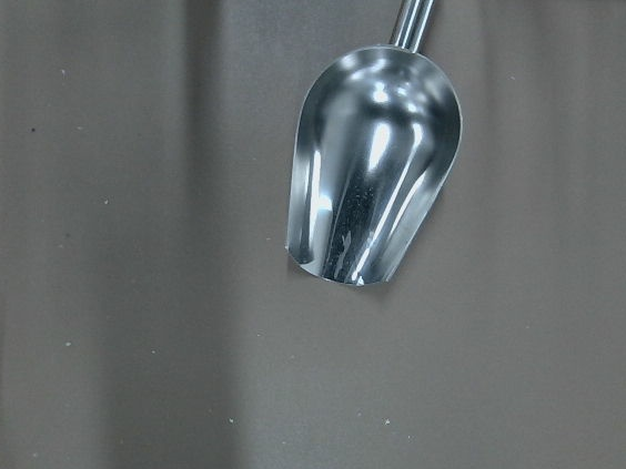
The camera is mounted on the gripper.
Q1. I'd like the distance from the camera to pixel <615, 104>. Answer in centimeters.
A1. About 35cm from the camera.

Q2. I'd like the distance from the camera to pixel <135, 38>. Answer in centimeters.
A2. Somewhere near 34cm.

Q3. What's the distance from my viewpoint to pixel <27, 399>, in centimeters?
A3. 34cm.

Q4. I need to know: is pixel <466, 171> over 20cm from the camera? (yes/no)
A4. yes

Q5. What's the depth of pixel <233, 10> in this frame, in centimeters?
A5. Roughly 34cm from the viewpoint.

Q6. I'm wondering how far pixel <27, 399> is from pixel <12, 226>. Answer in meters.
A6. Straight line: 0.11m.

